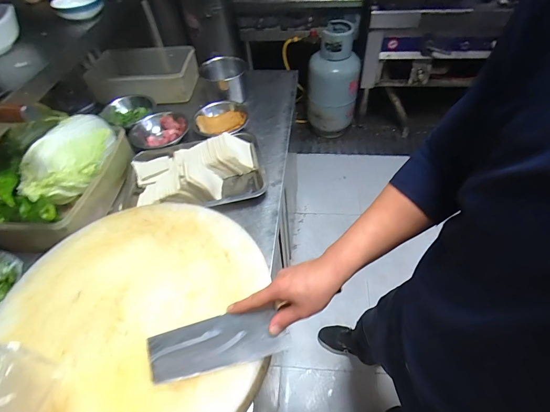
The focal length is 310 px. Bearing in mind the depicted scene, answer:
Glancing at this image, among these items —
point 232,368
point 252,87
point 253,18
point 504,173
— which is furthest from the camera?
point 253,18

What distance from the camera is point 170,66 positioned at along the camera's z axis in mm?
1214

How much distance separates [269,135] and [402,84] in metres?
1.381

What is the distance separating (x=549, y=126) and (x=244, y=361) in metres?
0.449

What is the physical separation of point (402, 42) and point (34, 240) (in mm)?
1853

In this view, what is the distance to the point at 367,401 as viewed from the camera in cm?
115.7

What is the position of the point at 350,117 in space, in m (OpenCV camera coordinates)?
(0.516, -0.601, 2.054)

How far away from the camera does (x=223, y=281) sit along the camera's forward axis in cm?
55.7

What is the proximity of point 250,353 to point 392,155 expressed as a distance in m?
1.799

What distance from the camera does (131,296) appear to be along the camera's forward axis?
0.550m

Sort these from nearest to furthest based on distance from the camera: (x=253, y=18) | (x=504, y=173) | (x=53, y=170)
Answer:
(x=504, y=173)
(x=53, y=170)
(x=253, y=18)

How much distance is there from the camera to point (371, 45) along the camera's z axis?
5.599ft

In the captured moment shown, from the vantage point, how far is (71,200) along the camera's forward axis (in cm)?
68.5

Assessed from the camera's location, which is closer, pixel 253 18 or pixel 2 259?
pixel 2 259

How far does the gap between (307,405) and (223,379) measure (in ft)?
3.019

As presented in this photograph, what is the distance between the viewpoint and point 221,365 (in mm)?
459

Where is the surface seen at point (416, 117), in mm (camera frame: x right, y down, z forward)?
(991, -619, 2092)

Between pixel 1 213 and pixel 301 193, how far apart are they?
1.368 m

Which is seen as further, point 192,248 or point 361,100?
point 361,100

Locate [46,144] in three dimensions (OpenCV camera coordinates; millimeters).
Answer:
(-461, -125, 650)

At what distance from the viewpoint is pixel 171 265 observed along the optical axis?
22.99 inches

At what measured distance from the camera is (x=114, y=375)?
466 millimetres
